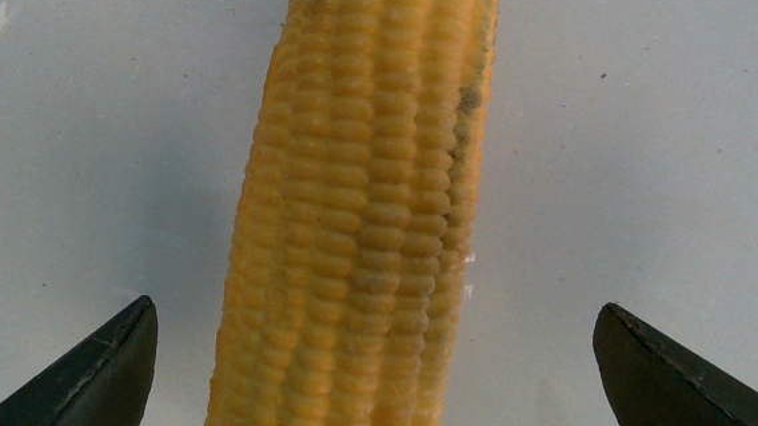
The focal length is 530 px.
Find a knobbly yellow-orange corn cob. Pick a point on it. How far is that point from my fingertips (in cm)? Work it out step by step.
Where the fingertips would meet: pixel (373, 319), depth ≈ 10.0 cm
Knobbly yellow-orange corn cob: pixel (358, 140), depth ≈ 8.9 cm
Forward = object depth - fingertip depth = 8.9 - 10.0 = -1.1 cm
Right of the fingertips ≈ -0.3 cm
Down from the fingertips ≈ -3.2 cm
Distance = √(forward² + right² + down²) = √((-1.1)² + (-0.3)² + (-3.2)²) = 3.4 cm
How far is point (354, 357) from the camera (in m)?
0.089
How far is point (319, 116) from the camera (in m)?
0.091
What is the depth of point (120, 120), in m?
0.143
